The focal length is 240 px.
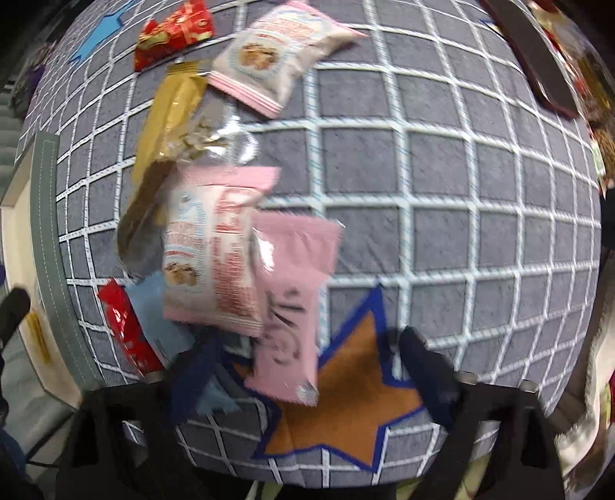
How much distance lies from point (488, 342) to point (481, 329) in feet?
0.066

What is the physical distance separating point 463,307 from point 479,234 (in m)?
0.056

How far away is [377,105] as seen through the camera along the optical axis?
5.03 inches

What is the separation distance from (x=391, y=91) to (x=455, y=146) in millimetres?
59

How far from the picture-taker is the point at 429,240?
142 millimetres

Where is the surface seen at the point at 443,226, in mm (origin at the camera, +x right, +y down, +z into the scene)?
(90, -24, 140)

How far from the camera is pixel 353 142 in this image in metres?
0.134

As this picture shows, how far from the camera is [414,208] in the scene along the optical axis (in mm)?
139

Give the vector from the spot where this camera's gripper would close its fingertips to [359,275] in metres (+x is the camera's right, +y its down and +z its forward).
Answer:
(0.031, -0.028, 0.018)

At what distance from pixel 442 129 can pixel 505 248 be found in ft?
0.332

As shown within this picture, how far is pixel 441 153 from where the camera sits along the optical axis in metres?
0.131

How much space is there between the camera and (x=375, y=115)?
5.10 inches

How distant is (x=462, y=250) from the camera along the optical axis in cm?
14.1

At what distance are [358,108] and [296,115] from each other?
1.59 inches

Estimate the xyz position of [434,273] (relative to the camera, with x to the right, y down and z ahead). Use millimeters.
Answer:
(85, 8, 144)

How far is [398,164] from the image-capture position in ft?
0.443

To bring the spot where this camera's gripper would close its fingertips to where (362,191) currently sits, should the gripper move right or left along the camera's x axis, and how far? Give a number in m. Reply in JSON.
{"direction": "right", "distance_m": 0.032}

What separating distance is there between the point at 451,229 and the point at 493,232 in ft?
0.131

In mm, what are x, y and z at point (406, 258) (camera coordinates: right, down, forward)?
(62, -2, 144)

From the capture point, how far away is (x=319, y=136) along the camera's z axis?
0.134m

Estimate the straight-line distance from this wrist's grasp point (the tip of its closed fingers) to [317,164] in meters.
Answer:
0.097
